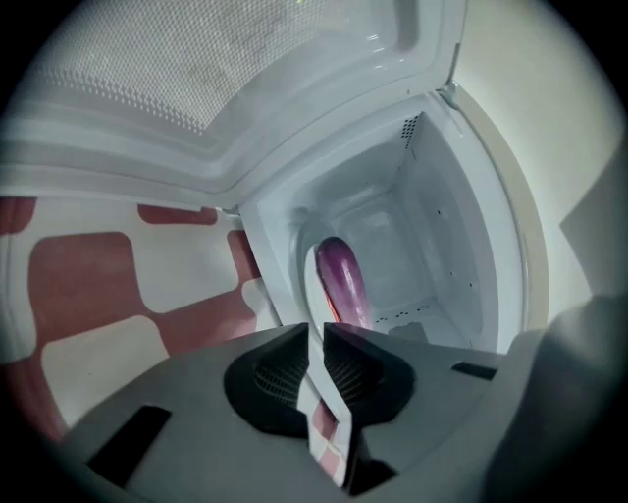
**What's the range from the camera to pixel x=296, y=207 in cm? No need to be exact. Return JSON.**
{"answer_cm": 20}

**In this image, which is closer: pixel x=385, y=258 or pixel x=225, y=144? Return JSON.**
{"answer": "pixel x=225, y=144"}

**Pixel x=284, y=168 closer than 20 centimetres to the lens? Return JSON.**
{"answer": true}

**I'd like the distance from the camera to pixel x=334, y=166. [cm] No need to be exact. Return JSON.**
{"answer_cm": 14}

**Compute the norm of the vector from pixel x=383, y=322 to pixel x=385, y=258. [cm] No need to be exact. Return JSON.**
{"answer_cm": 15}

